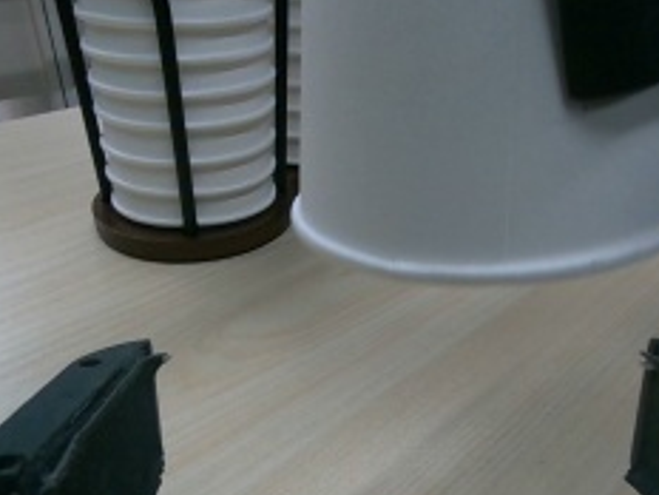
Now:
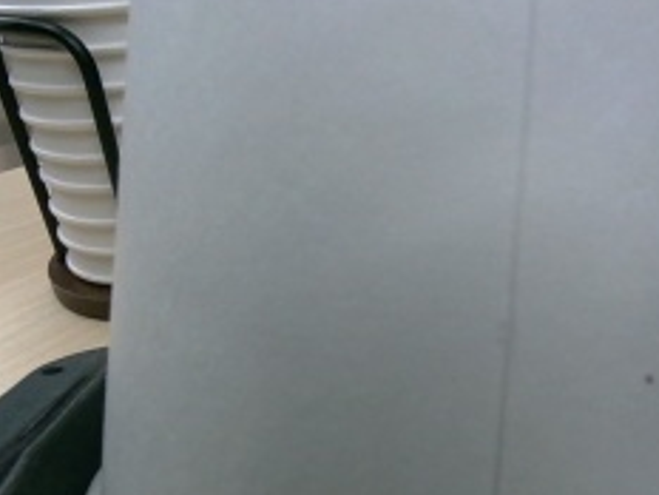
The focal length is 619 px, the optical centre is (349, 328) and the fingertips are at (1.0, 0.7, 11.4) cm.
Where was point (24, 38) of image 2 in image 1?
out of view
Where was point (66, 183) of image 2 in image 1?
[124, 120]
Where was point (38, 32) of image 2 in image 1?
out of view
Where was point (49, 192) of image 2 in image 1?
[101, 129]
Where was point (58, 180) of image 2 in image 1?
[115, 117]
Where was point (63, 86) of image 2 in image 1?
[131, 19]
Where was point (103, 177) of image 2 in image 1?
[163, 116]
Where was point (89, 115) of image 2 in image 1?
[155, 50]
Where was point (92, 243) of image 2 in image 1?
[145, 183]
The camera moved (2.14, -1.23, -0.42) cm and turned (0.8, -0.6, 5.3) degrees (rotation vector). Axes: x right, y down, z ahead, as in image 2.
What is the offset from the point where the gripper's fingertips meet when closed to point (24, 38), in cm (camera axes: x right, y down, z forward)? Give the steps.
Same point in image 1: out of view, so can't triangulate
Depth ≈ 23.7 cm
Right of the camera ≈ -12.6 cm
Down from the camera ≈ -11.2 cm
From the fingertips = (right, down, depth) - fingertips = (-12.6, -11.2, 23.7) - (1.0, 0.7, 11.4) = (-13.6, -11.9, 12.3) cm
Between the fingers? no
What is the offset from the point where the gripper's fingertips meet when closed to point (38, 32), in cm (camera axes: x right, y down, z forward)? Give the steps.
Same point in image 1: out of view, so can't triangulate
Depth ≈ 23.2 cm
Right of the camera ≈ -11.8 cm
Down from the camera ≈ -11.2 cm
From the fingertips = (right, down, depth) - fingertips = (-11.8, -11.2, 23.2) - (1.0, 0.7, 11.4) = (-12.8, -11.9, 11.8) cm
Between the fingers? no
